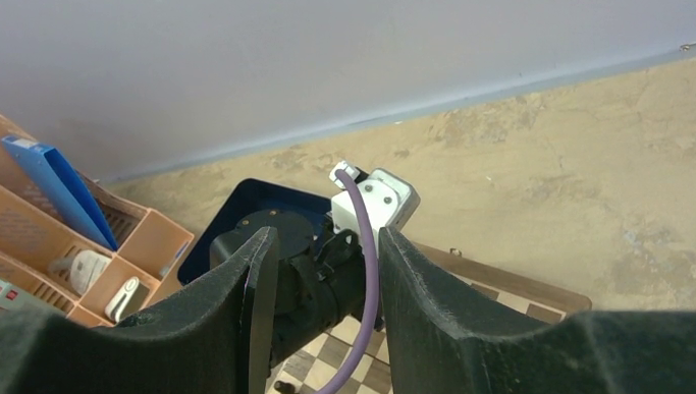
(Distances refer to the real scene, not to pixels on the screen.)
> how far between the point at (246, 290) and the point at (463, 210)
~51.0 cm
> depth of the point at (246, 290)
That's 9.5 cm.
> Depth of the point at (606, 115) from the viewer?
Roughly 58.5 cm from the viewpoint.
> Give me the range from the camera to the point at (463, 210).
Roughly 57.5 cm.
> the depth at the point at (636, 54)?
Approximately 63.1 cm.
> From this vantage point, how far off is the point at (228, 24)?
Looks like 62.0 cm.
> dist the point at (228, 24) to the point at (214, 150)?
That's roughly 27.1 cm.
